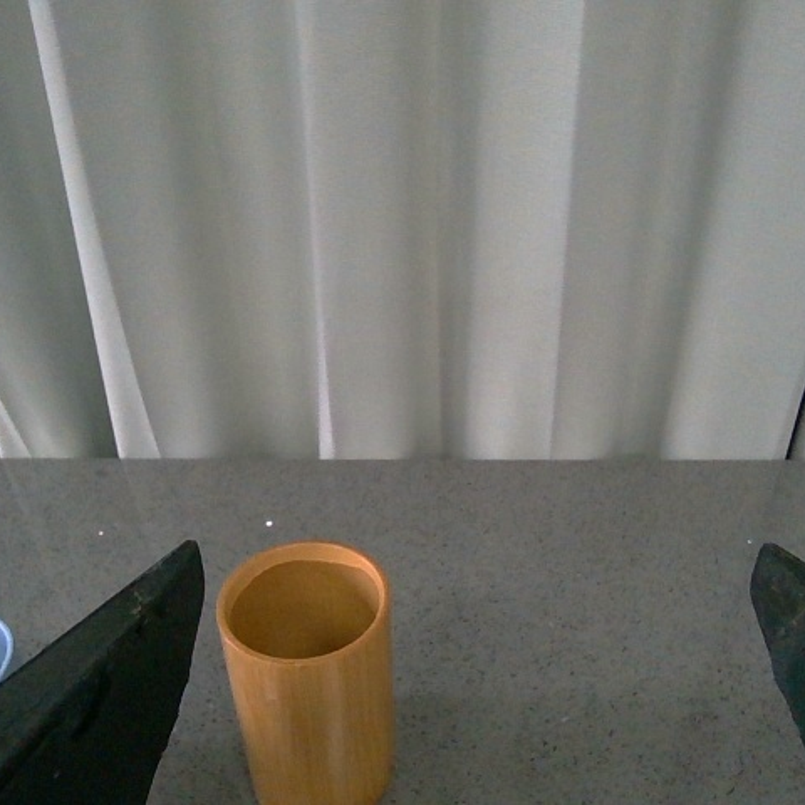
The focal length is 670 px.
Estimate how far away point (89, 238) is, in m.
0.525
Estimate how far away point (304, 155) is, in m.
0.520
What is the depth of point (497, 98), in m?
0.498
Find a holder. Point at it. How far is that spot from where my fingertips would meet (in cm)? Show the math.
Where the fingertips would meet: pixel (462, 560), depth ≈ 10.0 cm
Holder: pixel (306, 693), depth ≈ 29.0 cm
Forward = object depth - fingertip depth = 29.0 - 10.0 = 19.0 cm
Right of the fingertips ≈ -5.3 cm
Down from the fingertips ≈ 10.1 cm
Straight-line distance = √(forward² + right² + down²) = √(19.0² + (-5.3)² + 10.1²) = 22.2 cm
